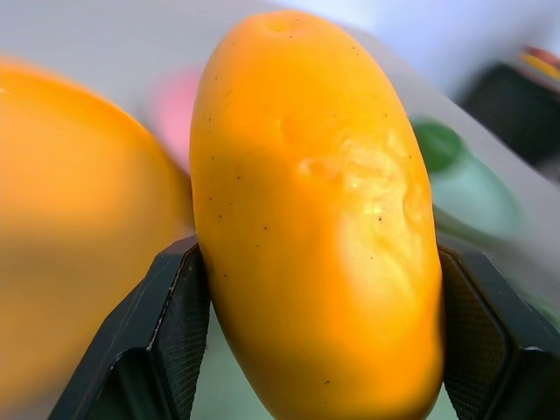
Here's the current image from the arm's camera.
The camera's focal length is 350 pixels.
Is the surface at x=398, y=332 nearer than 3cm to the camera or not?
nope
How far is the surface at x=303, y=193 from me, looking through this camera? Tell me briefly.
Depth: 6.3cm.
What distance separates the surface at x=255, y=208 from the camera? Tell me briefly.
Roughly 6.6cm from the viewpoint.
Please determine how far apart the surface at x=271, y=297 and the surface at x=398, y=332 are. Tell me briefly.
The distance is about 2.4cm.
Need the closer of the surface at x=165, y=308 and the surface at x=130, y=113 to the camera. Tell me briefly.
That's the surface at x=165, y=308.
At what distance from the camera does the surface at x=271, y=297 appear? Tell me briefly.
It's about 6.5cm away.
What is the distance between the surface at x=130, y=113 and the surface at x=255, y=208, measured point to point? Tell me briefly.
They're about 20.3cm apart.
